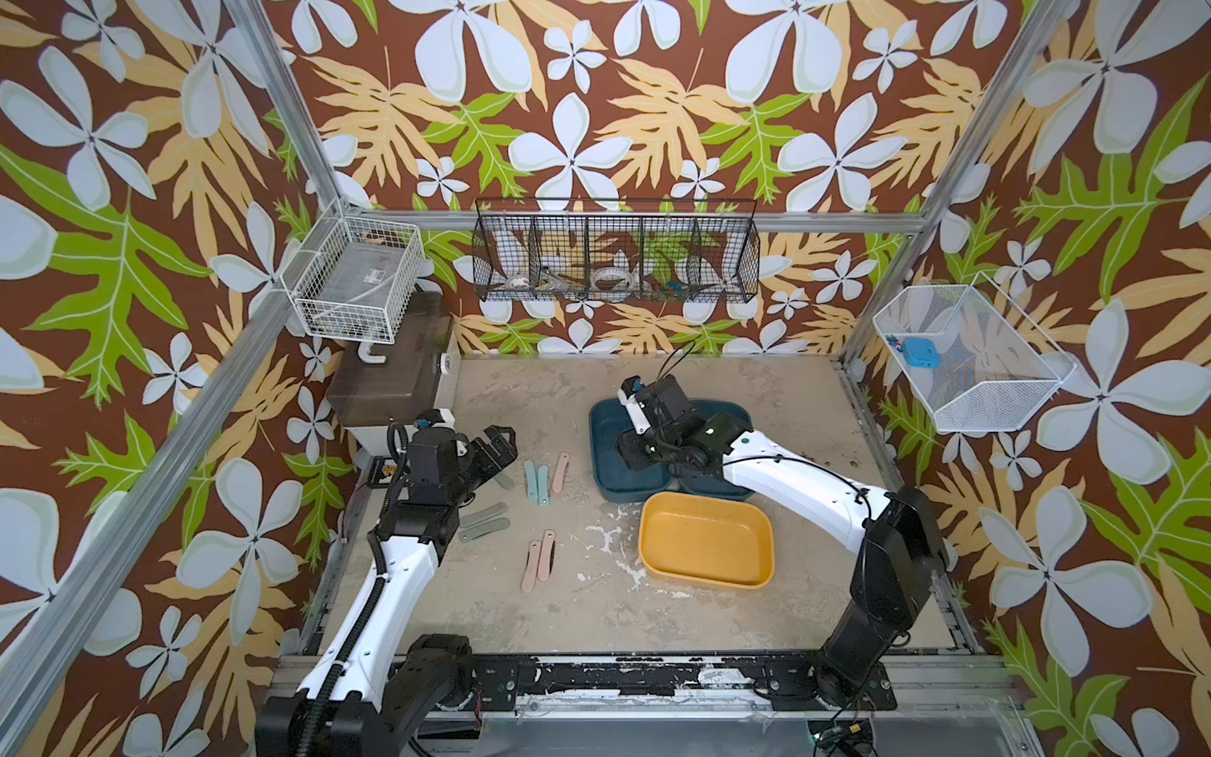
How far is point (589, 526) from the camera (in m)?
0.93
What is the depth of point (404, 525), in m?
0.56
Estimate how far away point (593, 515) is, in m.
0.95
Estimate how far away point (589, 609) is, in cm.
83.4
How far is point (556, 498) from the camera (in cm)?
96.5
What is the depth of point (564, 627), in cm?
81.9
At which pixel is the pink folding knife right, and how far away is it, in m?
(546, 560), 0.884 m
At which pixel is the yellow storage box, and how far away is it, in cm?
(697, 540), 91.2 cm
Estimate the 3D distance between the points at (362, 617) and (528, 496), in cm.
51.8
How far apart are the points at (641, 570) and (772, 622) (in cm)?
24.6
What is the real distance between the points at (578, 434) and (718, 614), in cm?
47.4
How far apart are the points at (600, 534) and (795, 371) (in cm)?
69.3
